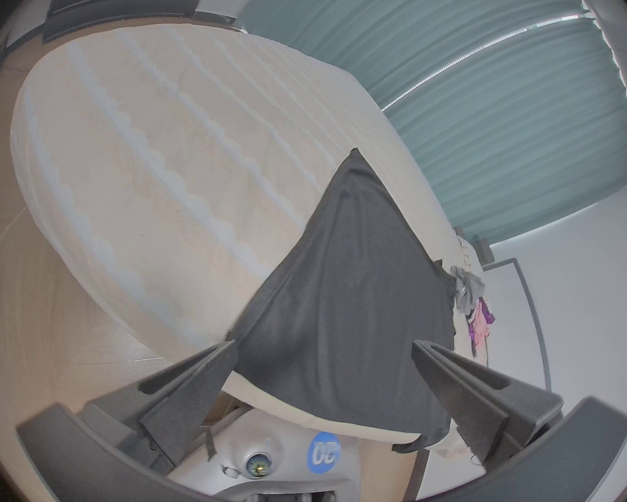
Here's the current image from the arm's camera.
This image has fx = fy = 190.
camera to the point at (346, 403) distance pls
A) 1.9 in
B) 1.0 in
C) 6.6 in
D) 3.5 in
C)
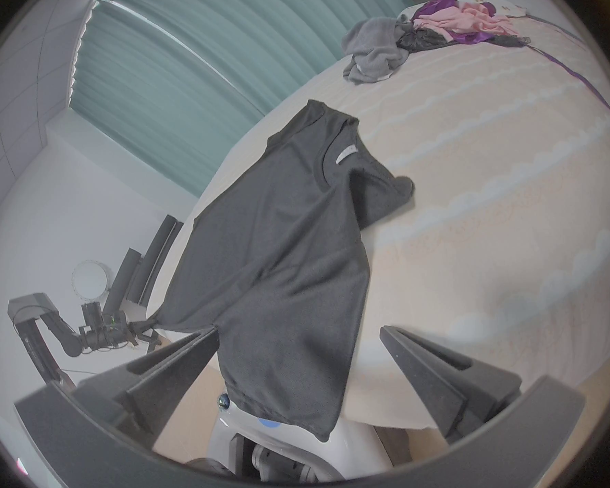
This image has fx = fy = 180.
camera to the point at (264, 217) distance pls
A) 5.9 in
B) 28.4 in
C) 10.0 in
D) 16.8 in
C)
